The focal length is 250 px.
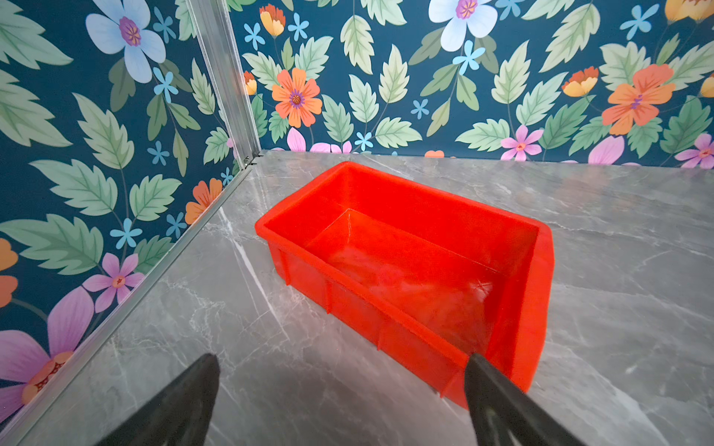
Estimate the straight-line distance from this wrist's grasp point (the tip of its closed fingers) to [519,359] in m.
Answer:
0.091

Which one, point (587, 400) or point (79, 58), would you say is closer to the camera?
point (587, 400)

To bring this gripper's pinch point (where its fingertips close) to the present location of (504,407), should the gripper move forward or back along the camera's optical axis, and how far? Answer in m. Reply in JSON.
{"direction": "back", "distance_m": 0.024}

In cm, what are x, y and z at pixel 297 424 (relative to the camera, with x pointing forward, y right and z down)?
(15.1, -3.1, 11.5)

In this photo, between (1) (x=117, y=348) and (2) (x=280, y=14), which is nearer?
(1) (x=117, y=348)

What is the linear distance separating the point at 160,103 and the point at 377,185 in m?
0.290

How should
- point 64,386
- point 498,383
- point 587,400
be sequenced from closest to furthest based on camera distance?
point 498,383
point 587,400
point 64,386

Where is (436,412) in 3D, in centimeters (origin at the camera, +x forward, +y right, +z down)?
(15.4, 5.3, 11.0)

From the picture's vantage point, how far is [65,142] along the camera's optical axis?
0.226 meters

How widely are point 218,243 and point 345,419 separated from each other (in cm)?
21.9

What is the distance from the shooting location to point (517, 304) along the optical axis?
0.158 meters

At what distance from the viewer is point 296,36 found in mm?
385

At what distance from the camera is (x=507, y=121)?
0.396 metres

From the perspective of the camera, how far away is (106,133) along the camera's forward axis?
25.7 cm

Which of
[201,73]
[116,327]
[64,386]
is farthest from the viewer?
[201,73]

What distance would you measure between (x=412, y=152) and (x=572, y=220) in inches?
9.84

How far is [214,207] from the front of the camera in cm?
35.0

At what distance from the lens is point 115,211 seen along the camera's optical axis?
0.270 meters

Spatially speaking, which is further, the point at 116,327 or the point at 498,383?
the point at 116,327

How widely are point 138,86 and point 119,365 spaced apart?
0.273m

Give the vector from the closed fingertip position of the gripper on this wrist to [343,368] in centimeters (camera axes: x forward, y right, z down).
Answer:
(8.0, -0.4, 4.5)

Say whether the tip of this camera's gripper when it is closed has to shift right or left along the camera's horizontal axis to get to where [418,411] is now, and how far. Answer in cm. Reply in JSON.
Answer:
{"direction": "right", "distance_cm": 4.3}

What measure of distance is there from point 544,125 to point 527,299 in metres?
0.364

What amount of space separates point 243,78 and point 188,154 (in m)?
0.169

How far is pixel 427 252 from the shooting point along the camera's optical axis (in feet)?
0.814

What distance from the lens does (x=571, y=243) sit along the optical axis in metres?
0.258

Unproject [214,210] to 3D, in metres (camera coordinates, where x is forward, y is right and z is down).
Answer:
(0.345, -0.186, -0.017)
